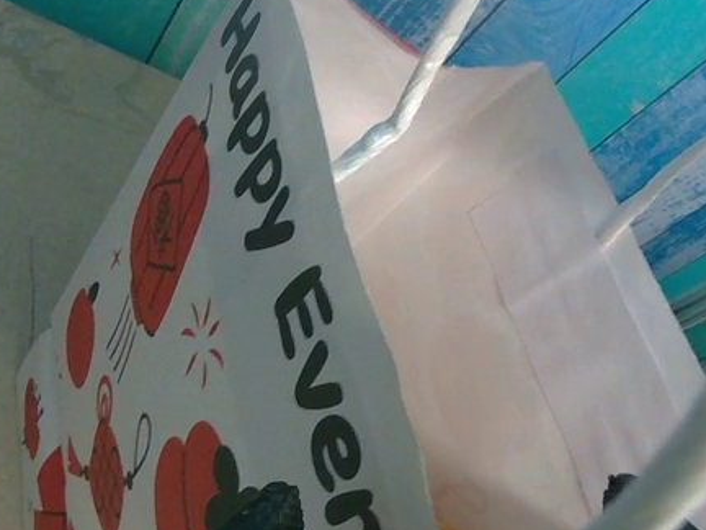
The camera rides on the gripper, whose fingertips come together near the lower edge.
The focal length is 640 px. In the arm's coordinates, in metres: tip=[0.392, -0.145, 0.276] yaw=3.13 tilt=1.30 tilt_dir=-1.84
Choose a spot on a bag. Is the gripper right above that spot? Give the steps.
Bag: pixel (415, 342)
Going straight down, the gripper lands at: (453, 511)
Offset right in the image: about 0.062 m, ignoring height (the point only appears left of the landing spot because of the viewpoint)
Offset up in the image: about 0.114 m
Image right, in the arm's axes = (cos(yaw), sin(yaw)) = (cos(3.13), sin(3.13)) = (-1.000, 0.012)
Image up, in the arm's axes = (-sin(yaw), cos(yaw)) = (-0.012, -1.000)
Move = offset right * image right + offset up * image up = 0.062 * (-1.000, 0.012) + 0.114 * (-0.012, -1.000) = (-0.063, -0.113) m
New position = tip + move = (0.392, -0.145) + (-0.063, -0.113) = (0.329, -0.258) m
Length of the move = sqrt((-0.063)^2 + (-0.113)^2) = 0.129 m
Lined up (within 0.02 m)? 0.129 >= 0.02, so no
